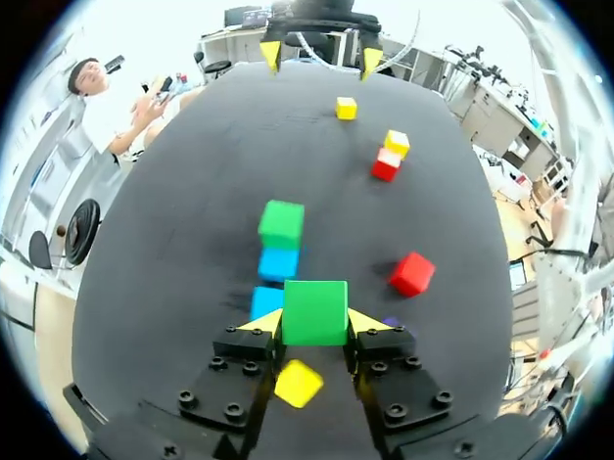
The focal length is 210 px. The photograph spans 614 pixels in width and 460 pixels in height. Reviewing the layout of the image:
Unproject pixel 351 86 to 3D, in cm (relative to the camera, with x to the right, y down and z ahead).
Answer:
(10.4, -35.1, 40.7)

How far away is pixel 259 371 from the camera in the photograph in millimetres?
60

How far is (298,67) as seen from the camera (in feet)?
1.540

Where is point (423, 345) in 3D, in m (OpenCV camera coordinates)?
(0.123, 0.122, 0.169)

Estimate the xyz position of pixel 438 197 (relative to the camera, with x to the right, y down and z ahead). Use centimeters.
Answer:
(19.3, -4.9, 25.8)

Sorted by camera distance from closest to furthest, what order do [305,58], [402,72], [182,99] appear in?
[182,99]
[305,58]
[402,72]

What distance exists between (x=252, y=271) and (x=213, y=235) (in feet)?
0.212

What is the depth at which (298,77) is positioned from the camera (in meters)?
0.424

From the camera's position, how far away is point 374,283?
20.1 cm

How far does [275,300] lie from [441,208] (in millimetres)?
249

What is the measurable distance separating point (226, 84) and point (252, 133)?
28.2 cm

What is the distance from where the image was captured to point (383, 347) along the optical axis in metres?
0.065

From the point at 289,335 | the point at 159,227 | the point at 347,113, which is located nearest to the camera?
the point at 289,335

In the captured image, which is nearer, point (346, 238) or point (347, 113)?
point (346, 238)

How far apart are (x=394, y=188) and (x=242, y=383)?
272mm

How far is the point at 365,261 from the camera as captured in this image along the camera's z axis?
0.212 metres

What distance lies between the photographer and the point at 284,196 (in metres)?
0.247

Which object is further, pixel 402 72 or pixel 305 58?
pixel 402 72

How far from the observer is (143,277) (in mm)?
191

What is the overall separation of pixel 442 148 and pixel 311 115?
0.845 ft

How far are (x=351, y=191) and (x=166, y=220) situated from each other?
24.5 centimetres

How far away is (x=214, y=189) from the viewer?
25.1cm

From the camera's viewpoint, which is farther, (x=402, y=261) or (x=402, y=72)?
(x=402, y=72)
